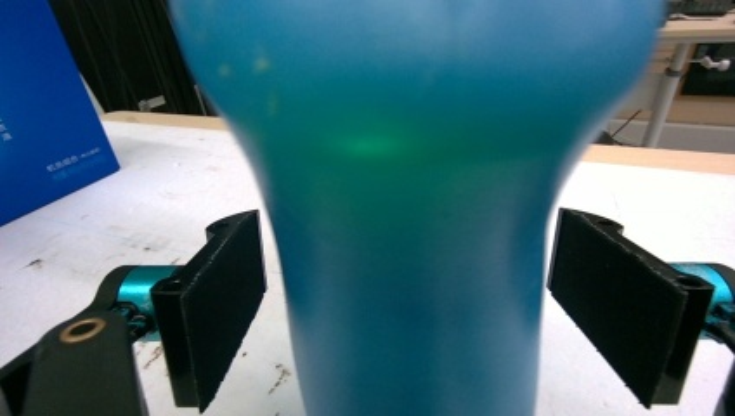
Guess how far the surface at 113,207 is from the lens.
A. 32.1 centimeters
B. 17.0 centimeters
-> A. 32.1 centimeters
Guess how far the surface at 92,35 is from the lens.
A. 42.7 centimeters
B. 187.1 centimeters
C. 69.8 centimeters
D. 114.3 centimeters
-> D. 114.3 centimeters
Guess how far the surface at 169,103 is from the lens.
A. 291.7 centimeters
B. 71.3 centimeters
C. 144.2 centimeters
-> C. 144.2 centimeters
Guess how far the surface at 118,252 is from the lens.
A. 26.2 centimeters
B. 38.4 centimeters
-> A. 26.2 centimeters
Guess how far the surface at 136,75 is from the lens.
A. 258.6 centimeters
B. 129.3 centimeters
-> B. 129.3 centimeters
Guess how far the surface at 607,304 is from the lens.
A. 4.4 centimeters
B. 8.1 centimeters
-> B. 8.1 centimeters
